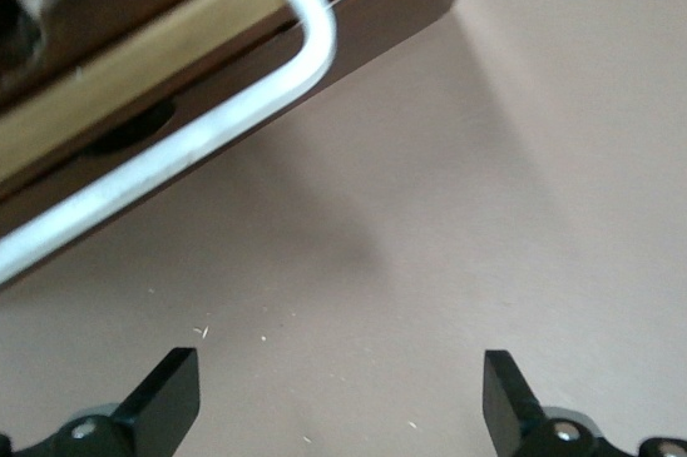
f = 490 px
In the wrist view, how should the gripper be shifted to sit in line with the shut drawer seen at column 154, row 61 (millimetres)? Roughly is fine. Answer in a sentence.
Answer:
Move 53 millimetres to the left and 102 millimetres up.
